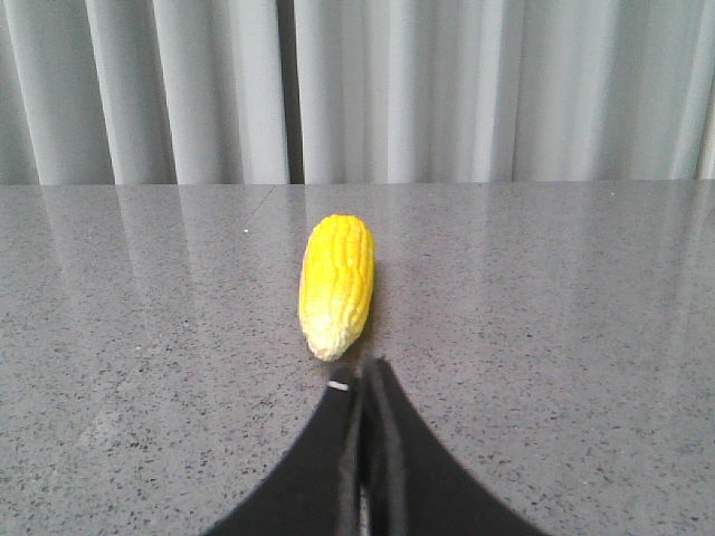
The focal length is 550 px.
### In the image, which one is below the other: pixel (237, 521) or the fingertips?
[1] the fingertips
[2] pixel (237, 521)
[2]

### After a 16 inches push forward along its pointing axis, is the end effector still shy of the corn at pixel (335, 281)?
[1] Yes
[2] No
[2]

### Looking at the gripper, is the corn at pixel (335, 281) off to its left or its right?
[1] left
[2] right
[1]

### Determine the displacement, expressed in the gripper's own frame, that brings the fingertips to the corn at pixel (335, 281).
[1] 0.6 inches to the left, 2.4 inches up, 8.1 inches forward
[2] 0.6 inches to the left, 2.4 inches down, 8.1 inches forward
[2]

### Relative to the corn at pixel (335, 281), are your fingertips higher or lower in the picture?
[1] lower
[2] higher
[1]

